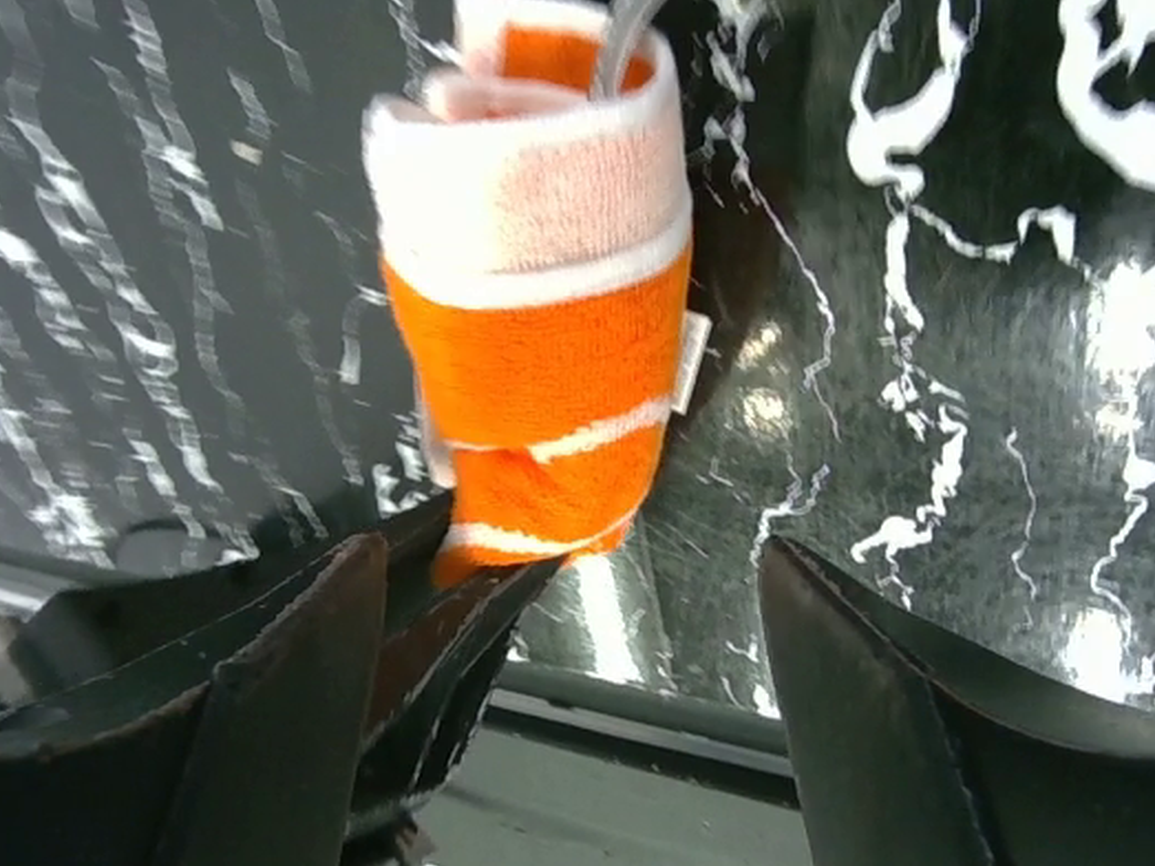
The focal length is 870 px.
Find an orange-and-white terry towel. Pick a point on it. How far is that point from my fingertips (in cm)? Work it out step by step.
Where the fingertips would meet: at (570, 559), depth ≈ 14.9 cm
Orange-and-white terry towel: at (531, 199), depth ≈ 15.8 cm
Forward = object depth - fingertip depth = 15.8 - 14.9 = 0.9 cm
Right of the fingertips ≈ -0.7 cm
Down from the fingertips ≈ -6.4 cm
Distance = √(forward² + right² + down²) = √(0.9² + (-0.7)² + (-6.4)²) = 6.5 cm
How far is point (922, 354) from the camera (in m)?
0.20
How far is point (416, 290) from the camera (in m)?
0.17
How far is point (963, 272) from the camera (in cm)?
18.6
